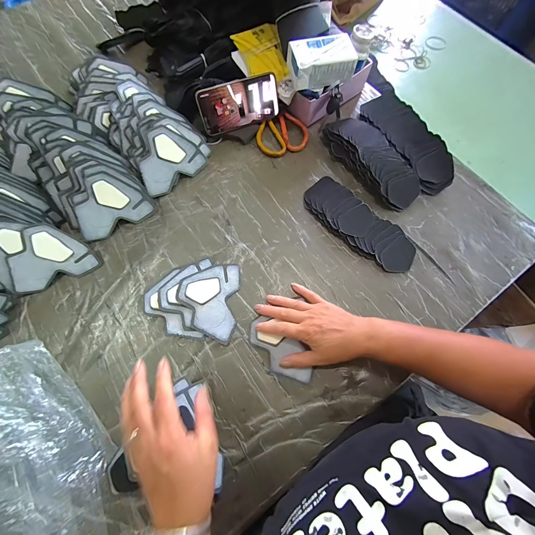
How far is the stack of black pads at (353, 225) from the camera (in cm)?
45.8
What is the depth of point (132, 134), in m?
0.468
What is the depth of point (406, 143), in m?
0.480
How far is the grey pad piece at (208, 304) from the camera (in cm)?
41.9
